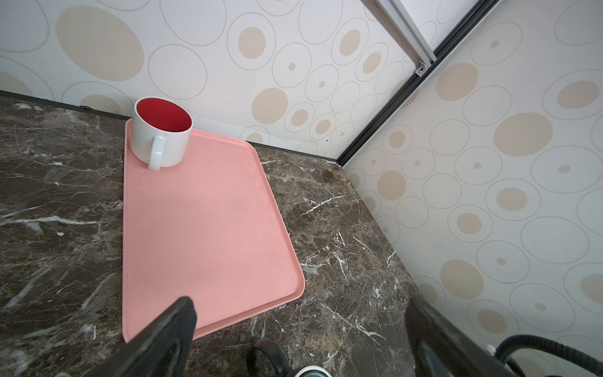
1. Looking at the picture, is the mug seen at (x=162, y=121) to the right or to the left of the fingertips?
Left
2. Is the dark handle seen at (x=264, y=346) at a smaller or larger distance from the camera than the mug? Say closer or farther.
Closer
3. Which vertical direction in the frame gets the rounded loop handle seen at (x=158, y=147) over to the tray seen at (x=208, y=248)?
Down
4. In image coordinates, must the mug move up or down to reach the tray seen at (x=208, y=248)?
Down
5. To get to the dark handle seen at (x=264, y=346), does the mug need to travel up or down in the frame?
Down
